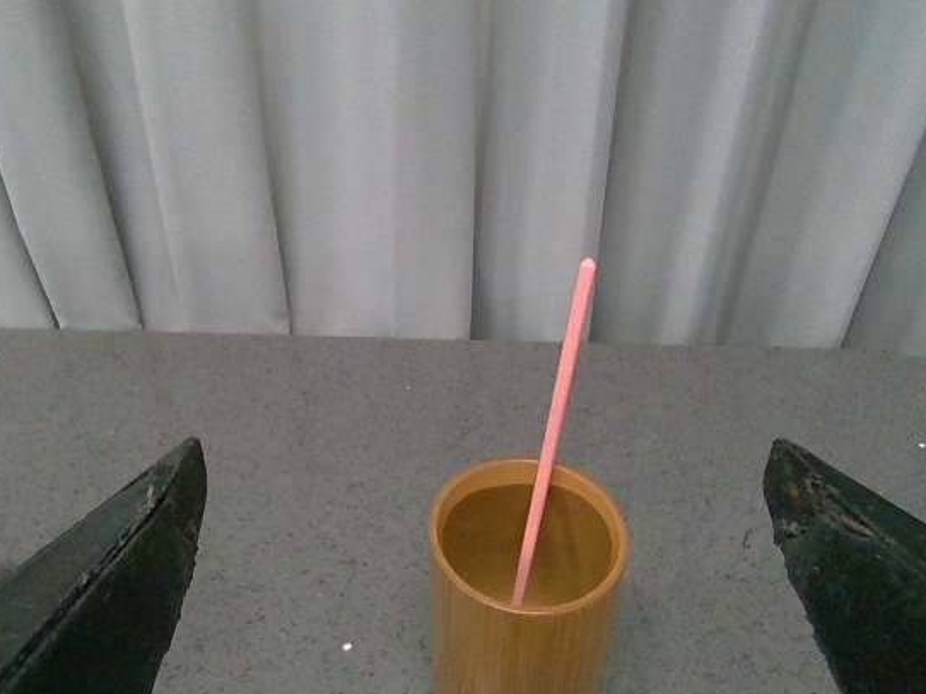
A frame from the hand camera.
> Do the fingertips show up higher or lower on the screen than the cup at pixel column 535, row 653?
higher
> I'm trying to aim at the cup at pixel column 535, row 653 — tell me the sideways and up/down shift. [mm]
right 39 / down 181
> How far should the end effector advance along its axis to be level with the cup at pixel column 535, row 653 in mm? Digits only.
85
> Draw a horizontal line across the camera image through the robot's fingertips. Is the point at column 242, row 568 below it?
yes
